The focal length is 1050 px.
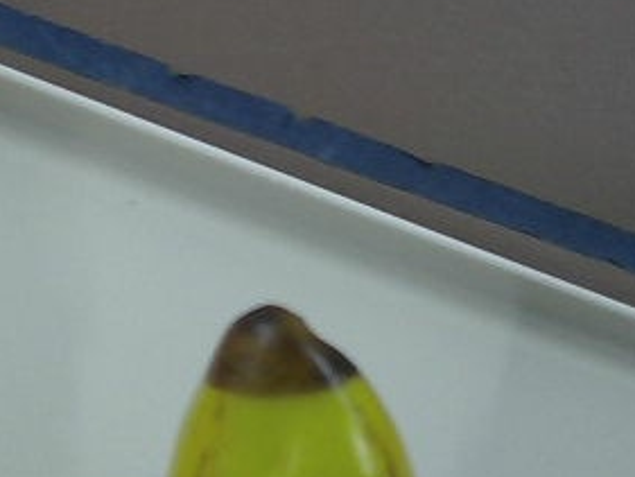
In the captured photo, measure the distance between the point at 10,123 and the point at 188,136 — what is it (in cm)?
4.2

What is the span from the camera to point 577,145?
269mm

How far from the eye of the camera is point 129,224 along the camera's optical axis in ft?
0.784

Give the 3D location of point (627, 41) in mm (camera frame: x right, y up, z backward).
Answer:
(78, 50, -275)

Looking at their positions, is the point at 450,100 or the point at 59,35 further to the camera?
the point at 450,100

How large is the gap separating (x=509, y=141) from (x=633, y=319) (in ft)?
0.168

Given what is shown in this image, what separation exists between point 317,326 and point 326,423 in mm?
93

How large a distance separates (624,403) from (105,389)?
0.123 m

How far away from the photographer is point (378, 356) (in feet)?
0.817

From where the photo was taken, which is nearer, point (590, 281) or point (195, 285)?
point (195, 285)

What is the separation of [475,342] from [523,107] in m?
0.060

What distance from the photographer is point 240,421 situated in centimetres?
15.0

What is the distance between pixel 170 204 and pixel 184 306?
2.4 centimetres

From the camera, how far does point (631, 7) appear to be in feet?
0.906

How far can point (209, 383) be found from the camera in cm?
16.3

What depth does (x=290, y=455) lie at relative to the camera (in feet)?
0.481

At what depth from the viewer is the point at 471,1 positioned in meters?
0.266

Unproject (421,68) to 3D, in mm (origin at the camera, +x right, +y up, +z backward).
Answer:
(25, 42, -261)

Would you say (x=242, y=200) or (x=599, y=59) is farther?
(x=599, y=59)

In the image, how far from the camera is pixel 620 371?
26.2 cm

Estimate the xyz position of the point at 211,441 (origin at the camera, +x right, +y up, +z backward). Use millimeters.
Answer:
(-15, -29, -153)
